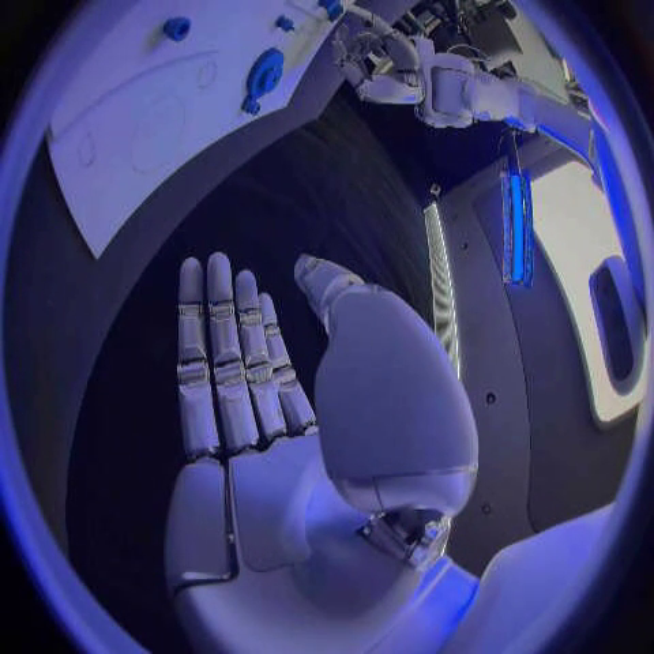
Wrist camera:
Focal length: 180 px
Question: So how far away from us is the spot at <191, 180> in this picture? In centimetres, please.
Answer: 18.4 cm

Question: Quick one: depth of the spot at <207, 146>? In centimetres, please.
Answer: 16.7 cm

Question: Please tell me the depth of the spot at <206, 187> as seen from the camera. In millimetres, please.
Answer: 238 mm

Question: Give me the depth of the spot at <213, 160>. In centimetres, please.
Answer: 20.2 cm

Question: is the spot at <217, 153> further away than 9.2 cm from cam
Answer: Yes

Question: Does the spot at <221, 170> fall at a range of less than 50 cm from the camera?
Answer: Yes

